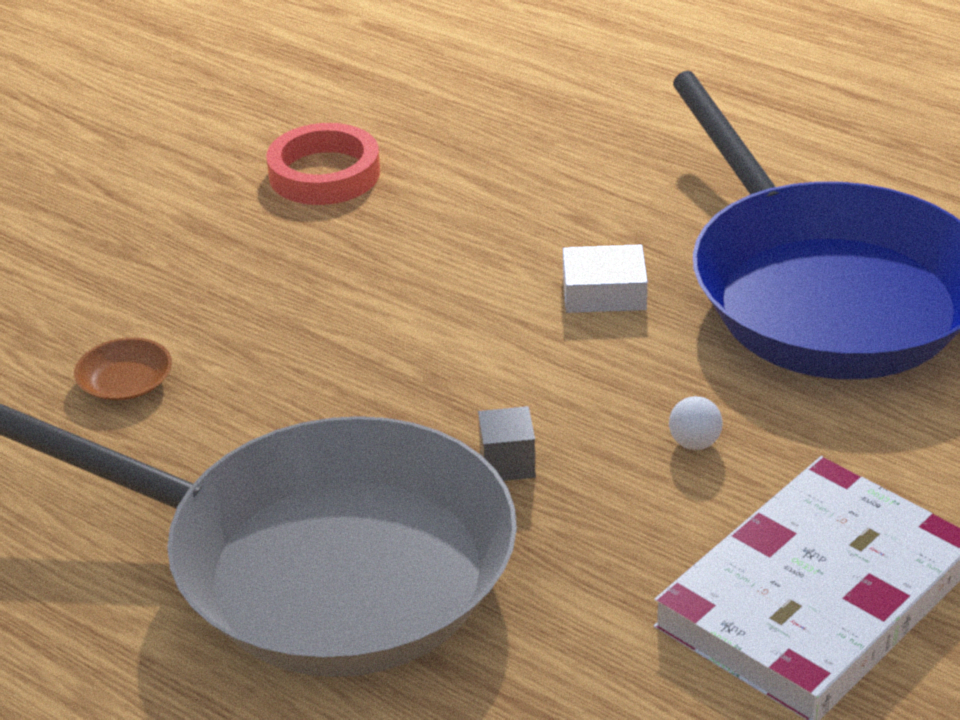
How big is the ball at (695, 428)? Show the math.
Physical size ~ 3.9 cm
Edge pixels: (695, 397), (695, 449)
Apparent size = 449 - 397 = 52 px
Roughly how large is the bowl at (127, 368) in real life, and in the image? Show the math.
Physical size ~ 7.5 cm
Edge pixels: (75, 368), (170, 368)
Apparent size = 170 - 75 = 95 px
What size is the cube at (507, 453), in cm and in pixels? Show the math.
Physical size ~ 5.2 cm
Edge pixels: (504, 409), (510, 479)
Apparent size = sqrt((510 - 504)**2 + (479 - 409)**2) = 70 px
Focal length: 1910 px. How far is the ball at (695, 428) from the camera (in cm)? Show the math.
Depth = focal length * physical size / apparent size = 1910 * 3.9 / 52 = 143.2 cm
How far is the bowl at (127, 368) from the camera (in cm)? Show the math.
Depth = focal length * physical size / apparent size = 1910 * 7.5 / 95 = 150.8 cm
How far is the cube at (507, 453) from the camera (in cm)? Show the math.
Depth = focal length * physical size / apparent size = 1910 * 5.2 / 70 = 141.9 cm
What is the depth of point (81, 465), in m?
1.37
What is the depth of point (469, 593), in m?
1.32
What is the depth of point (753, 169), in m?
1.64
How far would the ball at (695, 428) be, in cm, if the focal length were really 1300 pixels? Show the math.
Depth = focal length * physical size / apparent size = 1300 * 3.9 / 52 = 97.5 cm
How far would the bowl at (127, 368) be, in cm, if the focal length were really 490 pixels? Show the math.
Depth = focal length * physical size / apparent size = 490 * 7.5 / 95 = 38.7 cm
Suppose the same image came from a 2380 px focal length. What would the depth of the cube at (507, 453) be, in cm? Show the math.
Depth = focal length * physical size / apparent size = 2380 * 5.2 / 70 = 176.8 cm
